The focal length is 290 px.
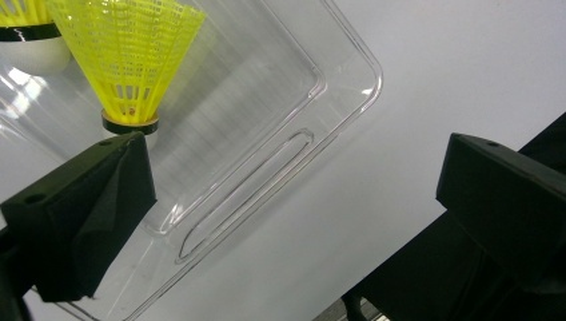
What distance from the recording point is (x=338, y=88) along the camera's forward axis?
18.5cm

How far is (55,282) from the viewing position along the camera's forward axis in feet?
0.19

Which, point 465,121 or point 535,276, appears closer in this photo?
point 535,276

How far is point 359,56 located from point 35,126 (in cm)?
19.6

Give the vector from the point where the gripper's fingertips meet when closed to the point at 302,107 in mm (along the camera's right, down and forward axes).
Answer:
(7, -29, 77)

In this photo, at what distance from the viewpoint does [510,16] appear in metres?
0.19

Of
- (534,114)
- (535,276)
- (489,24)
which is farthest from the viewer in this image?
(534,114)

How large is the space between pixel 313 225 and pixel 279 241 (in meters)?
0.03

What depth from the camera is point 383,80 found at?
0.617ft

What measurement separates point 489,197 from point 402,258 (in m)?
0.18

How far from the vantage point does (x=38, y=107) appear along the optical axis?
163 mm

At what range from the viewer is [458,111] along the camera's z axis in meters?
0.20

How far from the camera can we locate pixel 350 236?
217mm

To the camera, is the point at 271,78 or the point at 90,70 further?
the point at 271,78

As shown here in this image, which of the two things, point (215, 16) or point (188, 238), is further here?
point (188, 238)

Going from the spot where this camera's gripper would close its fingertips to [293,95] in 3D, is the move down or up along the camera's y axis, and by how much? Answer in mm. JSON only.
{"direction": "up", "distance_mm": 36}

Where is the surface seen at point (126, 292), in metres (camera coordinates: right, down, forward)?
(-0.110, 0.092, 0.202)

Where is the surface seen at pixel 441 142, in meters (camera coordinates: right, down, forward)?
(0.113, -0.013, 0.207)

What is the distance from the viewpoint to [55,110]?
0.16m

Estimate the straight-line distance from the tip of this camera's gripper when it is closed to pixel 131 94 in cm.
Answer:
8.3

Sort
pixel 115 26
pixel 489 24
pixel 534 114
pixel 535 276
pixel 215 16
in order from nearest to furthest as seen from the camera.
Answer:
pixel 535 276 → pixel 115 26 → pixel 215 16 → pixel 489 24 → pixel 534 114

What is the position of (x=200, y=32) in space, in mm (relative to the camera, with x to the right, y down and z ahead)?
(-47, -73, 164)

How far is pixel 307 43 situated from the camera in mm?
175

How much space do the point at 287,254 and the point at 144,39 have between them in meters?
0.16

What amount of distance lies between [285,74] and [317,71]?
0.066 ft

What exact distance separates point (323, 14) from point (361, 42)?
0.03 metres

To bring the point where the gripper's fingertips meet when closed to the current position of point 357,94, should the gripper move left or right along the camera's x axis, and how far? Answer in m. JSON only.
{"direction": "right", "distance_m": 0.043}
